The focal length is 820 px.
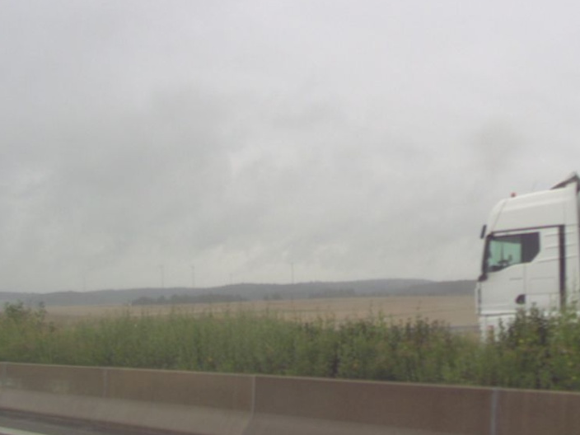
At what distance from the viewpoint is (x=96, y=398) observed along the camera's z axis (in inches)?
491

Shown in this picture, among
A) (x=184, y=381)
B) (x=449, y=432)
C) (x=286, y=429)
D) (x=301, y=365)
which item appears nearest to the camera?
(x=449, y=432)

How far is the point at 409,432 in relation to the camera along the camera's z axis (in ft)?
25.8

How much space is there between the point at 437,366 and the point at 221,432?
307 centimetres

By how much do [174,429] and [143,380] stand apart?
114 cm

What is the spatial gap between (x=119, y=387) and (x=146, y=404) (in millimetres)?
817

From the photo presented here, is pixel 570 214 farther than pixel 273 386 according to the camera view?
Yes

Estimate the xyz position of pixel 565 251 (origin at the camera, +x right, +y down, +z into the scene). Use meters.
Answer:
(5.27, 0.60, 15.25)

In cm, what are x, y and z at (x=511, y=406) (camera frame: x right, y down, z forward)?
(198, 163, 707)

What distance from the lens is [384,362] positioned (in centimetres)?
894

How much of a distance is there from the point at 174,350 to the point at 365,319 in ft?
11.0

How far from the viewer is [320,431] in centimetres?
875

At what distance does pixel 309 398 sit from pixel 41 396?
6461 millimetres

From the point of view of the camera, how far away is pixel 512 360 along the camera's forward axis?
7.60m

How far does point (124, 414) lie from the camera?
11.8 metres

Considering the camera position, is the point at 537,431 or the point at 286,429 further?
the point at 286,429

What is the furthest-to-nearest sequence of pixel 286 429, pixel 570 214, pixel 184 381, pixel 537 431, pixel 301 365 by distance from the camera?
pixel 570 214, pixel 184 381, pixel 301 365, pixel 286 429, pixel 537 431

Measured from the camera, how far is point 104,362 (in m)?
13.2

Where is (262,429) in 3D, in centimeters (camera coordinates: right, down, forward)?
(-32, 239, 946)

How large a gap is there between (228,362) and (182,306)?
267 centimetres

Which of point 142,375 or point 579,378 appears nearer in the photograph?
point 579,378

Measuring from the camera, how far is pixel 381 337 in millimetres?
9396

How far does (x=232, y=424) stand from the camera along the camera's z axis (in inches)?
389
